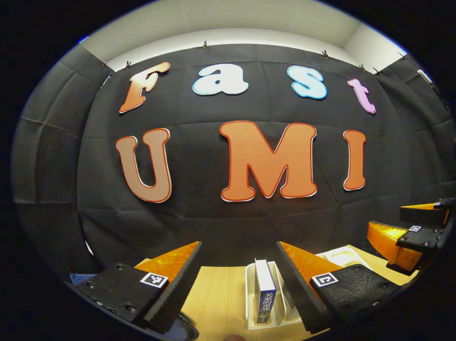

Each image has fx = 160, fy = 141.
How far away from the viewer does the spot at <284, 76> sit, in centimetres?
51.2 cm.

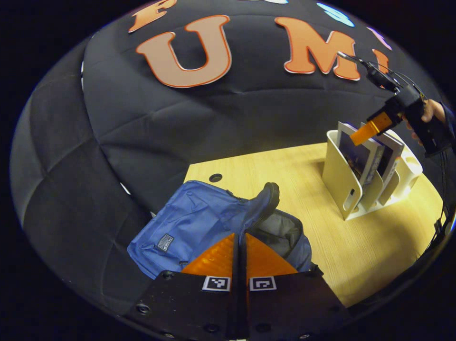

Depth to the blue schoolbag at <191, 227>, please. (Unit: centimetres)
32.2 cm.

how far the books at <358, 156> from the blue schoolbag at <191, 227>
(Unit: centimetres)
44.8 cm.

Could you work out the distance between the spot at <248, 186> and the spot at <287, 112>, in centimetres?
37.1 cm.

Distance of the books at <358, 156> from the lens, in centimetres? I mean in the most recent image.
27.0 cm.

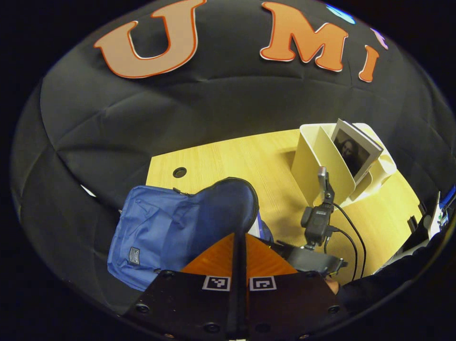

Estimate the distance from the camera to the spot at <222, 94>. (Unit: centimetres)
45.2 cm.

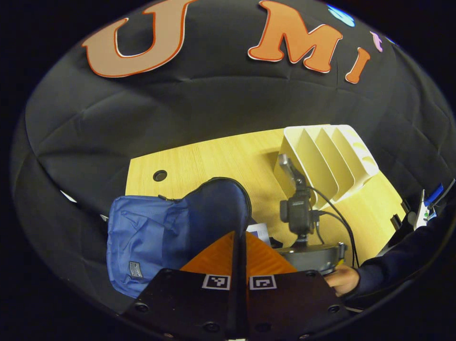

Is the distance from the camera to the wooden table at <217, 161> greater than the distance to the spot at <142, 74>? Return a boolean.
True

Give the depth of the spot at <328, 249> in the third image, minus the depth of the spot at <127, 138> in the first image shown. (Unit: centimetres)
-25.4 cm.

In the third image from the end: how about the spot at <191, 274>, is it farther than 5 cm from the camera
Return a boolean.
True

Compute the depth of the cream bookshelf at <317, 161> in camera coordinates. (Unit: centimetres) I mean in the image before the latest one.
33.7 cm.

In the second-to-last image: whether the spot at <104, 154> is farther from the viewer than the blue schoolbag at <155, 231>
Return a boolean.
True

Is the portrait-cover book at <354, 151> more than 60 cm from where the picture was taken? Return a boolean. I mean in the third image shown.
False

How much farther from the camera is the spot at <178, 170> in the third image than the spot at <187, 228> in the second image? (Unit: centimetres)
26.1 cm.

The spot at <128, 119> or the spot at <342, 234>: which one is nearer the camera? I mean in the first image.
The spot at <342, 234>.

